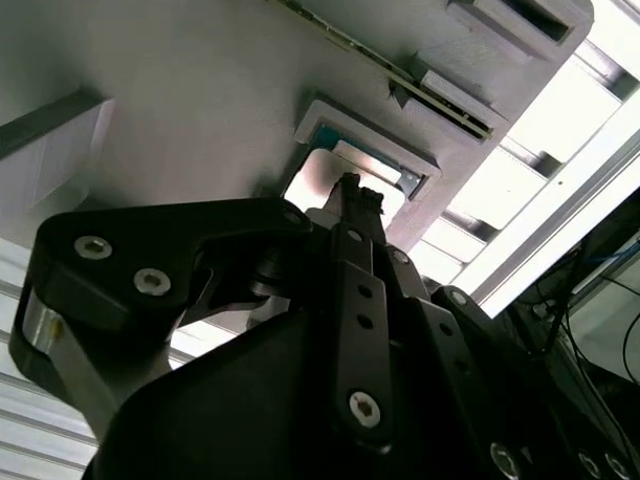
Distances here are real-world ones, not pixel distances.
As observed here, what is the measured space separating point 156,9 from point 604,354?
1498 millimetres

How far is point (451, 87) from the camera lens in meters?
0.13

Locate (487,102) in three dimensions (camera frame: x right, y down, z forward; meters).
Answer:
(0.065, -0.053, 0.159)

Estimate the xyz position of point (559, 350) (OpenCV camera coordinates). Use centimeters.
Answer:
(60.0, 27.7, 103.4)

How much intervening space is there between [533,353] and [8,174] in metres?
1.09

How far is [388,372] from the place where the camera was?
0.241ft

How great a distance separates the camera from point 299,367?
0.246 feet

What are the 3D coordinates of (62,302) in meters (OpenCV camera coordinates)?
(-0.044, 0.011, 0.070)

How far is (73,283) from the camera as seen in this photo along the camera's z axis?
6.8cm

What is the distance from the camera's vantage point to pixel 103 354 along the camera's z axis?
0.07 m

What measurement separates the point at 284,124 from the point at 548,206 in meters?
0.13

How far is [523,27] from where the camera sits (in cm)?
12.4

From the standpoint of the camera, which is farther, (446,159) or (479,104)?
(446,159)

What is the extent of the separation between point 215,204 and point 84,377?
49 mm

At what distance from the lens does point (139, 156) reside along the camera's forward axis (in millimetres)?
174

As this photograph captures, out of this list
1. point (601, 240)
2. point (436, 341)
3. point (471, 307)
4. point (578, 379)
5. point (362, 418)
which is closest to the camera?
point (362, 418)

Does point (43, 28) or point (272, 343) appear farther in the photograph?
point (43, 28)

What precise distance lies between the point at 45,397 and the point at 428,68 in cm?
30.4

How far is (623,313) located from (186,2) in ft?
4.52

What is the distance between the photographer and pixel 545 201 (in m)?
0.19

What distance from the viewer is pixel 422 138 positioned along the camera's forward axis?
0.17 meters

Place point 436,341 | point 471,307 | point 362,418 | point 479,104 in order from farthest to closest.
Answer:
1. point 479,104
2. point 471,307
3. point 436,341
4. point 362,418

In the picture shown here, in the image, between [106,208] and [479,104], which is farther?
[106,208]
